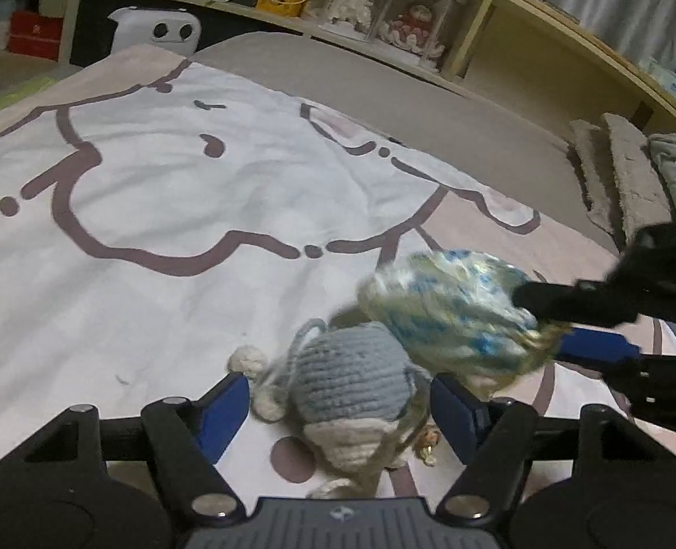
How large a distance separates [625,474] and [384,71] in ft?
2.922

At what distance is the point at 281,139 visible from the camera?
37.7 cm

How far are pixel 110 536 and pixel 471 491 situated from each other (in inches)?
2.28

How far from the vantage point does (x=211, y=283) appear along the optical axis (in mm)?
217

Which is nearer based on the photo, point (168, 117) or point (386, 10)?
point (168, 117)

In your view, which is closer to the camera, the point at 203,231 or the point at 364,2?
the point at 203,231

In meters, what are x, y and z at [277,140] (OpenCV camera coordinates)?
(-0.055, -0.123, 0.375)

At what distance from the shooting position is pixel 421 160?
0.462 m

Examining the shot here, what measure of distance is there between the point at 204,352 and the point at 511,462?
146 millimetres

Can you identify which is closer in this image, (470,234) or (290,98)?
(470,234)

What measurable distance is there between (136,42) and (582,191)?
99.0cm

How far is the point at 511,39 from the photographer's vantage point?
1.017m

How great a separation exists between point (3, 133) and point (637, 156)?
3.203ft

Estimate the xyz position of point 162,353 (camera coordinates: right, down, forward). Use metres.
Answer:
(-0.077, 0.034, 0.174)

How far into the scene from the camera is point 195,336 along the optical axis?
0.188 meters

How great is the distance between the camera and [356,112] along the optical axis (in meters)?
0.554

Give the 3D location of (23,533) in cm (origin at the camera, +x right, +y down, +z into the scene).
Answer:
(-4.7, 3.9, 4.2)

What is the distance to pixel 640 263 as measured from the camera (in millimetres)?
113

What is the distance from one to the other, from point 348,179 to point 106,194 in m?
0.208

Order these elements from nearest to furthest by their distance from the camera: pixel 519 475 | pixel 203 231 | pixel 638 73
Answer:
1. pixel 519 475
2. pixel 203 231
3. pixel 638 73

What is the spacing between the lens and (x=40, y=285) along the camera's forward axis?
0.539 ft

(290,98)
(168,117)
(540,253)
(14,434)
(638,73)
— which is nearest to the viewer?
(14,434)

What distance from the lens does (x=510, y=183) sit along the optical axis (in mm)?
607
